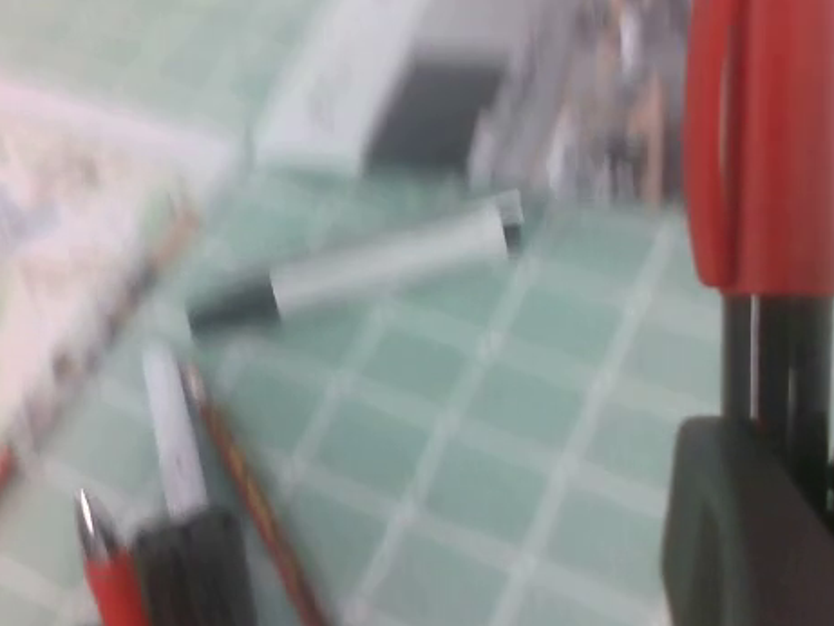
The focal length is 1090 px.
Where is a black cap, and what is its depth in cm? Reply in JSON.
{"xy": [221, 585], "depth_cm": 26.5}
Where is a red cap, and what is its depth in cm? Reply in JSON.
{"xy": [764, 58], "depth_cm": 11.6}
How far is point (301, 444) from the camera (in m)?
0.428
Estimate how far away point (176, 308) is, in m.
0.478
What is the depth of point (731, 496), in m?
0.092
